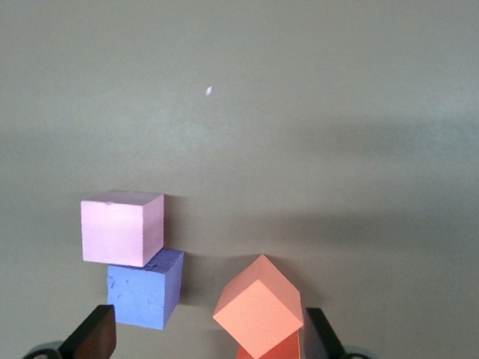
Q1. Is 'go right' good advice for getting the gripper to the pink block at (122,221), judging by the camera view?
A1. No.

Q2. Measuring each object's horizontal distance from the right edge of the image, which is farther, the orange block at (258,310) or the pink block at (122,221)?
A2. The pink block.

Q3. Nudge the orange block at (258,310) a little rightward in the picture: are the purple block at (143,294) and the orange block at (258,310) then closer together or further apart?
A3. Further apart.

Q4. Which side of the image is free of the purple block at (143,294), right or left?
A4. Right.

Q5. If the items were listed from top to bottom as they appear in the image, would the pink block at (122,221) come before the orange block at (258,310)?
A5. Yes.

